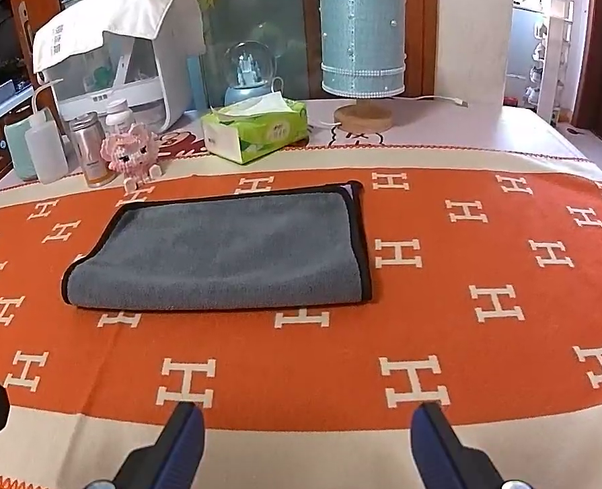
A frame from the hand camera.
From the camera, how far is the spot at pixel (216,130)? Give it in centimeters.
59.1
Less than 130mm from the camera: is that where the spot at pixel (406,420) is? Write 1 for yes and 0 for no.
0
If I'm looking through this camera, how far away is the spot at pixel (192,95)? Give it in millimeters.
837
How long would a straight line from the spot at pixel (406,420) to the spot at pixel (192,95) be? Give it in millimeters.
792
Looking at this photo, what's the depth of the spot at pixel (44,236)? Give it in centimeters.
50.0
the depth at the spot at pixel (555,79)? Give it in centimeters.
249.7
